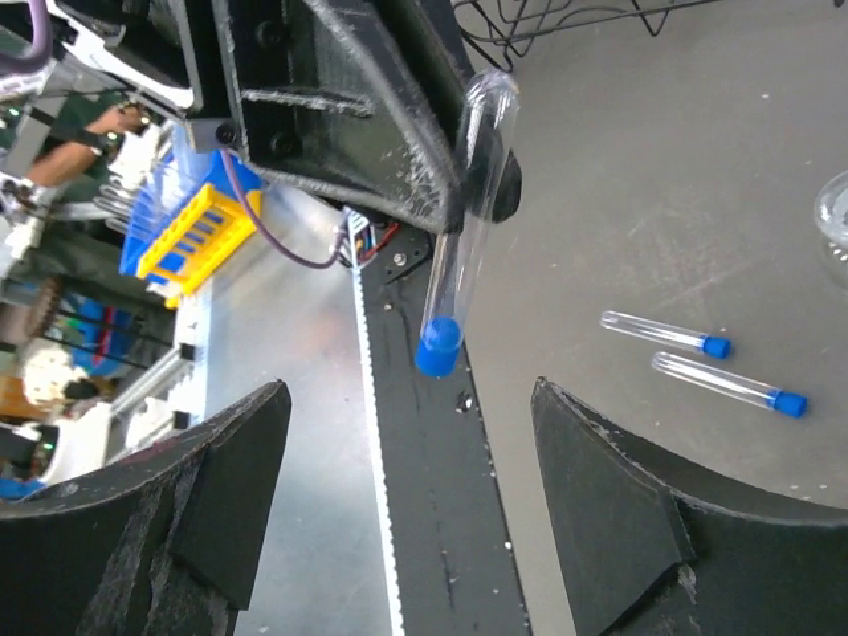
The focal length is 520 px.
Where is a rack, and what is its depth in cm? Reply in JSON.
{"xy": [505, 32], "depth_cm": 56.5}
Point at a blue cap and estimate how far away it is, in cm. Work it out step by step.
Position in the image: (440, 343)
Endpoints: (419, 342), (458, 352)
Span in the image = √((458 - 419)² + (352 - 342)²) = 40 px
Physical span ≈ 1.2 cm
Distance from the camera = focal length × physical span / span in the image = 520 × 1.2 / 40 = 15.6 cm
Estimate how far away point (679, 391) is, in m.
0.34
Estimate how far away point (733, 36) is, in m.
0.38
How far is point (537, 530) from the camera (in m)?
0.37
